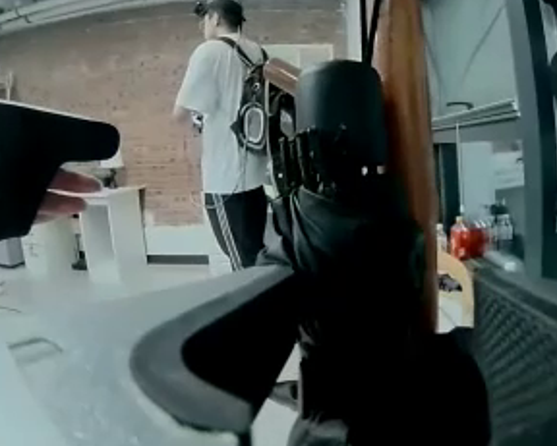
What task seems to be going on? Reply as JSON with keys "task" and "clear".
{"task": "unclear; the gripper is near a dark object in a room", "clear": false}
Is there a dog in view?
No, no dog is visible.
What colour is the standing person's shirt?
The standing person's shirt is white.
The point at (480, 0) and the spot at (349, 273): which of them is farther from the lens?
point at (480, 0)
